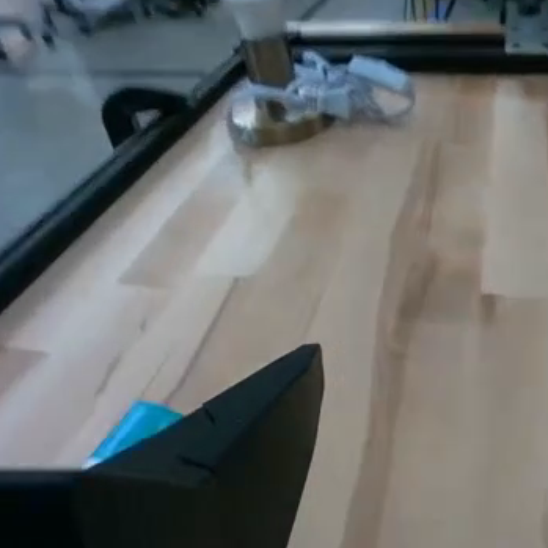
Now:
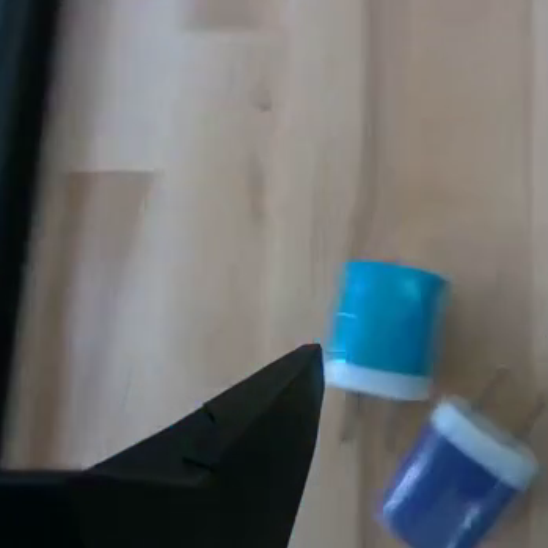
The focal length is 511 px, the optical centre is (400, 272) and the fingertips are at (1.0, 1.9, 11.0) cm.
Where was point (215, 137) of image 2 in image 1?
[101, 340]
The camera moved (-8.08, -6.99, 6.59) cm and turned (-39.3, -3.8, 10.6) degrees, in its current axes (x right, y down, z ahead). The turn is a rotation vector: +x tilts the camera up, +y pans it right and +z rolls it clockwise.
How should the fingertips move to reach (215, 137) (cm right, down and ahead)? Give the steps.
Same point in image 1: (101, 340)
Lens distortion: small
Without the rotation = (101, 340) rotated by (39.3, 3.8, -10.6) degrees = (97, 25)
Parallax in x = 97 − 215 = -118 px
Pixels from centre = 97 − 400 = -303 px
Depth = (focal length × move right − pixels from centre × move ahead) / parallax = (511 × (-8.08) − (-303) × 6.59) / (-118) = (-4128.88 − (-1996.77)) / (-118) = -2132.11 / (-118) = 18.1 cm
Right of the camera = (x − centre x) × depth / focal length = (215 − 400) × 18.1 / 511 = -6.6 cm
Down from the camera = (y − centre y) × depth / focal length = (137 − 272) × 18.1 / 511 = -4.8 cm
Offset = (right, down, depth) − fingertips = (-6.6, -4.8, 18.1) − (1.0, 1.9, 11.0) = (-7.6, -6.7, 7.1) cm
Between the fingers? no
